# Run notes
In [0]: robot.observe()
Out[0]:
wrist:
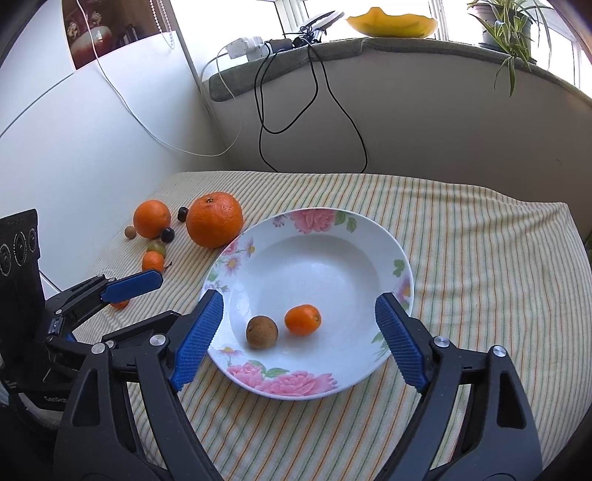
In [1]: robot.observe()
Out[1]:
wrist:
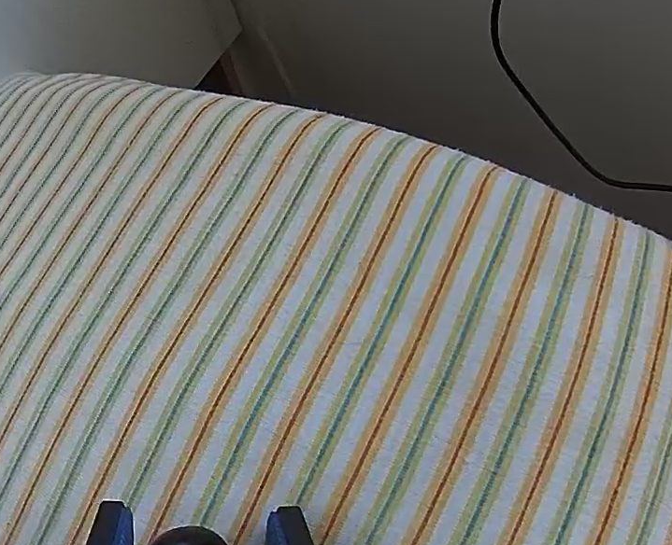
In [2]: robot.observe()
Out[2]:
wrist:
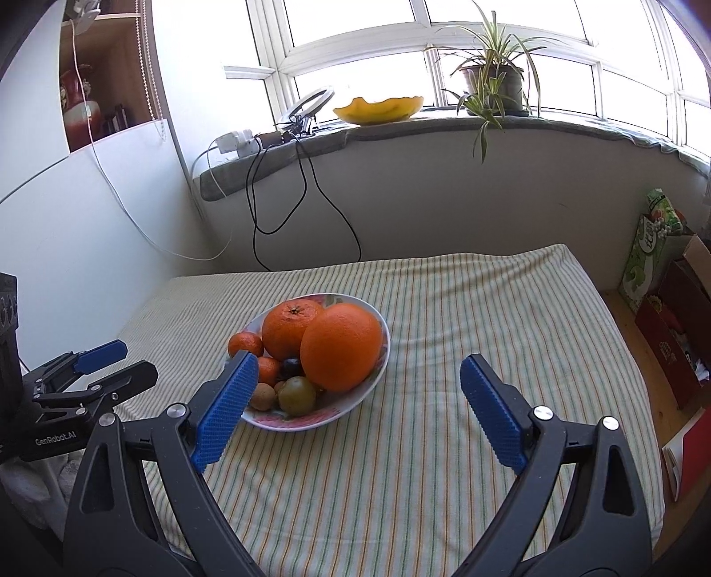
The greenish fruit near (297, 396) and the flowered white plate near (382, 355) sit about 8.2 cm from each other.
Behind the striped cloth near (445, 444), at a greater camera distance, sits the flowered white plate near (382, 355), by 5.4 cm.
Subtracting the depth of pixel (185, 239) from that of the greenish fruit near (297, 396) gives -42.0 cm.
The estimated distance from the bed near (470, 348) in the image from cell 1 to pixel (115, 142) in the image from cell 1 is 12.2 cm.
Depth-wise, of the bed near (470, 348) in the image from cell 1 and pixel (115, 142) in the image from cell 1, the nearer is the bed near (470, 348) in the image from cell 1.
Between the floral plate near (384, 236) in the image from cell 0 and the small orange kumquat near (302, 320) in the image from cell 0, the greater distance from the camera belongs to the floral plate.
